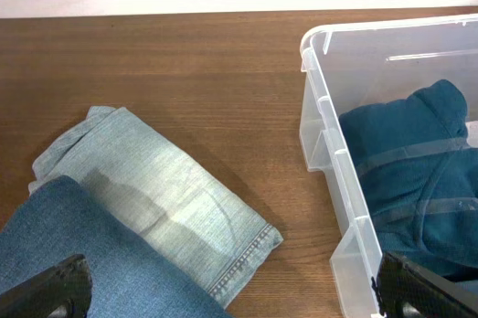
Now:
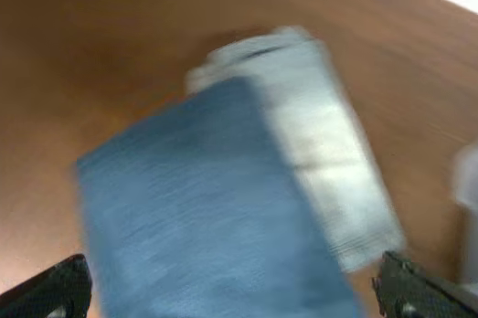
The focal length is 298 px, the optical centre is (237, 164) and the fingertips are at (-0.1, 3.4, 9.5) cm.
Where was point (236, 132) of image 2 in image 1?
[61, 234]
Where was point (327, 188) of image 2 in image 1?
[183, 231]
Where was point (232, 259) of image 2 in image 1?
out of view
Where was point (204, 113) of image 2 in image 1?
[25, 233]
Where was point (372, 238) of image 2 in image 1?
[244, 248]
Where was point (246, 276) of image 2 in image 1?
out of view
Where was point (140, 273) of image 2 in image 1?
out of view
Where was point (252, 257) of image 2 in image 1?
out of view
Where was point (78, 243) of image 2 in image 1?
out of view
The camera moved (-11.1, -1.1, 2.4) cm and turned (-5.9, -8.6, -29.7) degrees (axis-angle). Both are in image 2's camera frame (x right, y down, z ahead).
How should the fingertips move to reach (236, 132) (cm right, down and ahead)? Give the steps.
In image 1: (61, 234)
Lens distortion: small
Without the rotation = (61, 234) rotated by (5.9, 8.6, 29.7) degrees = (113, 122)
Parallax in x = 113 - 236 = -123 px
Pixels from centre = 113 - 237 = -124 px
Depth = (focal length * move right - pixels from centre * move ahead) / parallax = (298 * (-11.1) - (-124) * 2.4) / (-123) = (-3307.8 - (-297.6)) / (-123) = -3010.2 / (-123) = 24.5 cm
Right of the camera = (x - centre x) * depth / focal length = (236 - 237) * 24.5 / 298 = -0.1 cm
Down from the camera = (y - centre y) * depth / focal length = (132 - 164) * 24.5 / 298 = -2.6 cm
Offset = (right, down, depth) - fingertips = (-0.1, -2.6, 24.5) - (-0.1, 3.4, 9.5) = (0.0, -6.0, 15.0) cm
If I closed now, would that point be between the fingertips? no
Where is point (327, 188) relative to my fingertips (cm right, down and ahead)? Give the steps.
In image 1: (183, 231)
Lens distortion: small
Without the rotation = (183, 231) rotated by (5.9, 8.6, 29.7) degrees = (209, 177)
Parallax in x = 209 - 327 = -118 px
Pixels from centre = 209 - 237 = -28 px
Depth = (focal length * move right - pixels from centre * move ahead) / parallax = (298 * (-11.1) - (-28) * 2.4) / (-118) = (-3307.8 - (-67.2)) / (-118) = -3240.6 / (-118) = 27.5 cm
Right of the camera = (x - centre x) * depth / focal length = (327 - 237) * 27.5 / 298 = 8.3 cm
Down from the camera = (y - centre y) * depth / focal length = (188 - 164) * 27.5 / 298 = 2.2 cm
Offset = (right, down, depth) - fingertips = (8.3, 2.2, 27.5) - (-0.1, 3.4, 9.5) = (8.4, -1.2, 18.0) cm
If I closed now, would that point be between the fingertips? no
